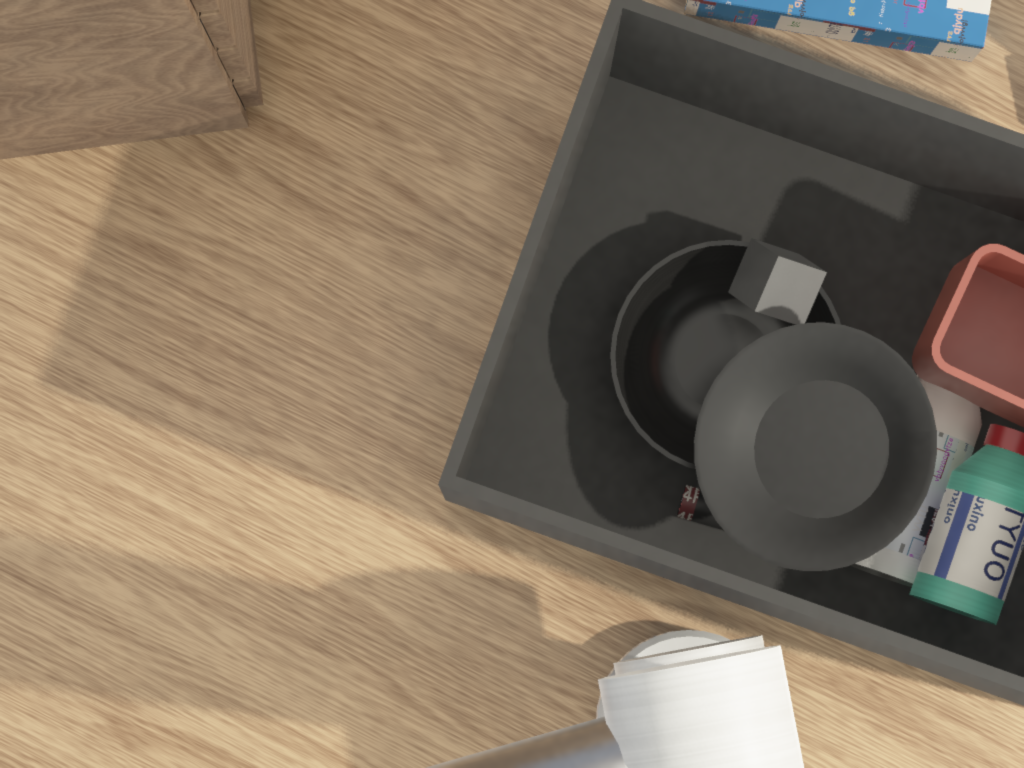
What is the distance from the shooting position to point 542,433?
193.1 centimetres

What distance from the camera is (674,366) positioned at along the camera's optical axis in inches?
76.01

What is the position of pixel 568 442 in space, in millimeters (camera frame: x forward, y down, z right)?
(1931, 37, 36)

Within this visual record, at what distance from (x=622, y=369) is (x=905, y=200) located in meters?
0.22

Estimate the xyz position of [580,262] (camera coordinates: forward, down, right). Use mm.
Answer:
(1940, -78, 44)

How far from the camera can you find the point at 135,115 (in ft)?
6.09

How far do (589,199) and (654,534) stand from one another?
8.60 inches

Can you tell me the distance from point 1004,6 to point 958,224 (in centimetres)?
14.6

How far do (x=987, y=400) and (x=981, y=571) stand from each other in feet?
0.34

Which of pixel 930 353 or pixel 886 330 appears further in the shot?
pixel 886 330

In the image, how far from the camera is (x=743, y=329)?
1933 millimetres

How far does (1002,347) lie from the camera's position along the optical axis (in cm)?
188.9

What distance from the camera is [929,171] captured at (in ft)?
6.20

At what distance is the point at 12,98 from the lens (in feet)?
5.74

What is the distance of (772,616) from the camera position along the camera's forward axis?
1924 millimetres

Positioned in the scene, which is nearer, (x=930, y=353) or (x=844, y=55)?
(x=930, y=353)

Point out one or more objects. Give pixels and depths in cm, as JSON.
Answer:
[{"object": "bottle", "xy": [977, 531], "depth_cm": 183.6}, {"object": "plate", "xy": [815, 446], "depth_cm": 183.8}]

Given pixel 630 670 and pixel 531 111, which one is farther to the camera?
pixel 531 111
